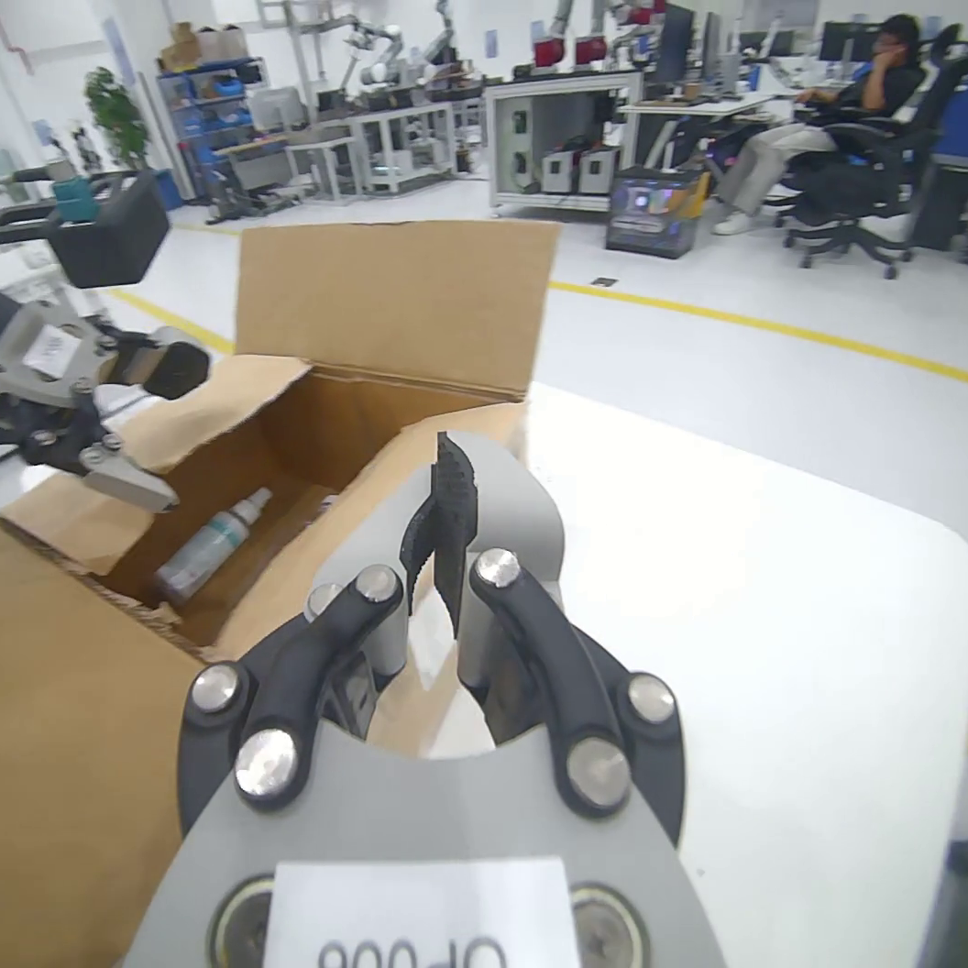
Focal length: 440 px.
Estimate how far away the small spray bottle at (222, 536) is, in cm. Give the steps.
True size: about 12.7 cm
Edges: (164, 593), (269, 491)
Apparent size = sqrt((269 - 164)^2 + (593 - 491)^2) = 146 px
Distance from the camera = focal length * true size / apparent size = 440 * 12.7 / 146 = 38.3 cm
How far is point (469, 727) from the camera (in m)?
0.30
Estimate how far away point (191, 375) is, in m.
0.32
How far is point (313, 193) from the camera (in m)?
5.14
